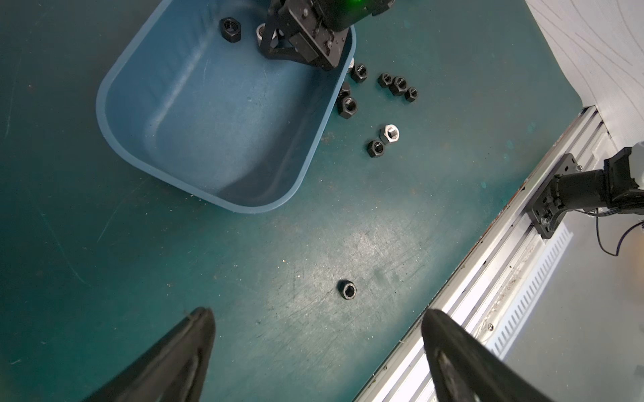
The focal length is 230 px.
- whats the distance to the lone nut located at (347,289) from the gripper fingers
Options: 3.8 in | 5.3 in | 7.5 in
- 7.5 in
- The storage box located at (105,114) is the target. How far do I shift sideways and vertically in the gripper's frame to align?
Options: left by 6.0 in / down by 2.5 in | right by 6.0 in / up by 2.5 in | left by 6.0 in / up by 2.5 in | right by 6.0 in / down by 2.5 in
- left by 6.0 in / up by 2.5 in
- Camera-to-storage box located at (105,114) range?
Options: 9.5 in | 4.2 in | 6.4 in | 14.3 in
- 6.4 in
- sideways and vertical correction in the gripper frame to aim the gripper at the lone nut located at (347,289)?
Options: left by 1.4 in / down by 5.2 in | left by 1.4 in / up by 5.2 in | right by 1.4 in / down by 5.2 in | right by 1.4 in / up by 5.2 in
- right by 1.4 in / down by 5.2 in
